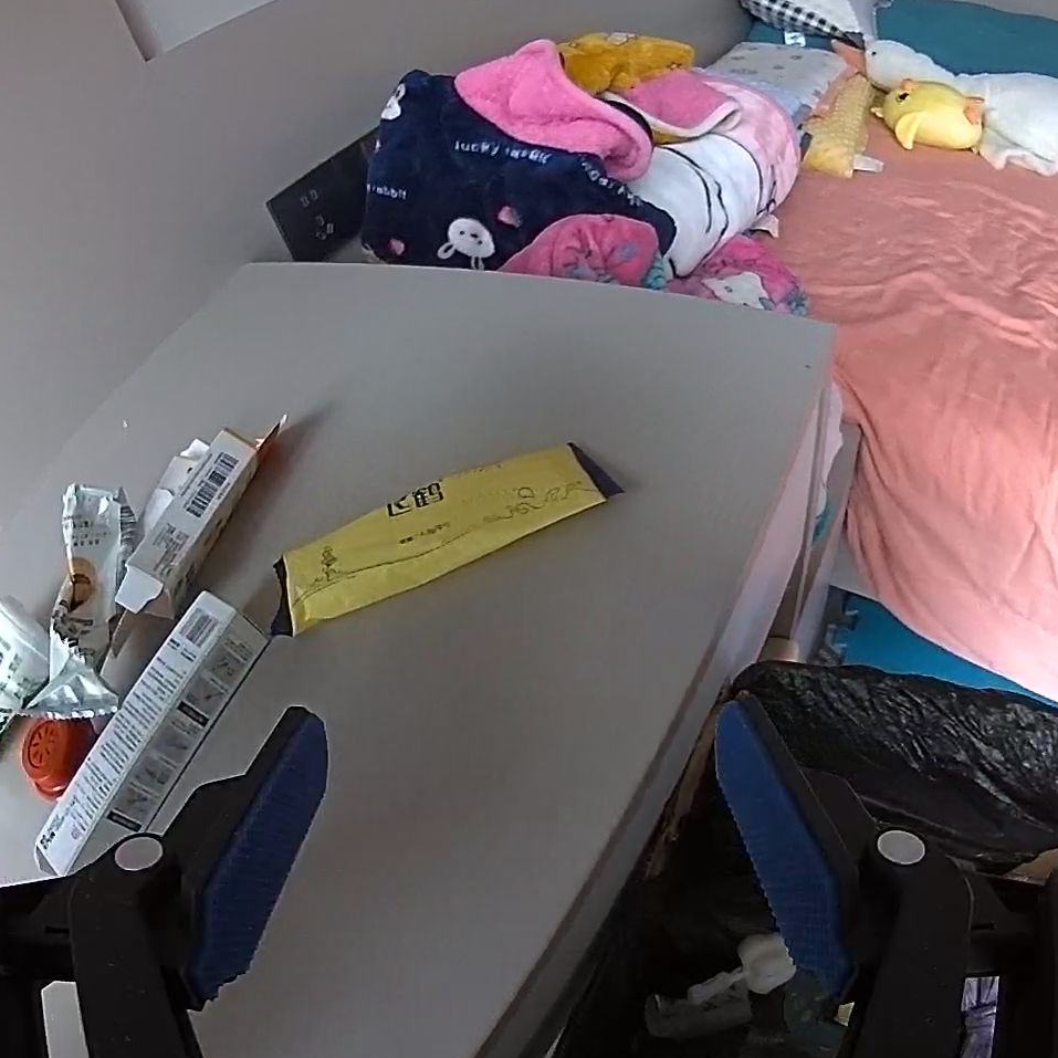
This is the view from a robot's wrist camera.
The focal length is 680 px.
The depth of the yellow sachet is 0.266 m.
The length of the yellow sachet is about 0.141 m.
The estimated depth of the duck plush from the camera is 0.900 m.
